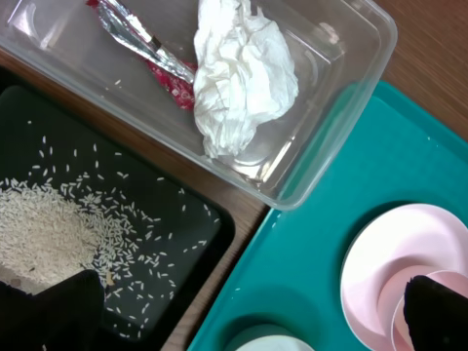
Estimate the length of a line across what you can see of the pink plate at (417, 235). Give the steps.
Real size ≈ 18.3 cm
Opposite edges: (344, 313), (463, 224)
Apparent size = √((463 - 344)² + (313 - 224)²) = 149 px
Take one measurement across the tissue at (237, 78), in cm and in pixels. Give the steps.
Real size ≈ 10.0 cm
Opposite edges: (195, 78), (296, 78)
Apparent size = 296 - 195 = 101 px
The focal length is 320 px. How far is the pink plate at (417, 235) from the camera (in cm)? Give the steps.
Depth = focal length · real size / apparent size = 320 · 18.3 / 149 = 39.3 cm
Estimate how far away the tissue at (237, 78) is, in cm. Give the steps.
Depth = focal length · real size / apparent size = 320 · 10.0 / 101 = 31.7 cm
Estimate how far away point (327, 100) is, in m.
0.352
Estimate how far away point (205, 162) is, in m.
0.324
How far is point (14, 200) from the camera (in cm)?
30.4
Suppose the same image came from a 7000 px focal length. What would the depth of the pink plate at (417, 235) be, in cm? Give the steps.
Depth = focal length · real size / apparent size = 7000 · 18.3 / 149 = 859.7 cm
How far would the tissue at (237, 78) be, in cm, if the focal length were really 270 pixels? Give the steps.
Depth = focal length · real size / apparent size = 270 · 10.0 / 101 = 26.7 cm
